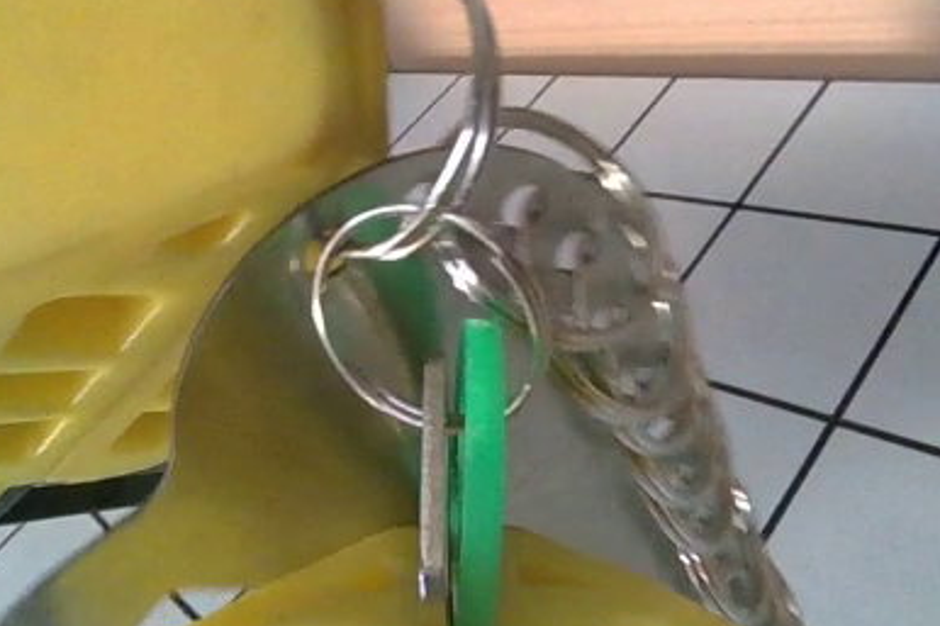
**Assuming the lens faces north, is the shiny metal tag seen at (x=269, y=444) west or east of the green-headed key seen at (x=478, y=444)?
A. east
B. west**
B. west

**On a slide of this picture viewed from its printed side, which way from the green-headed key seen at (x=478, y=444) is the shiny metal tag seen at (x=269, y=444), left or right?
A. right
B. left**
B. left

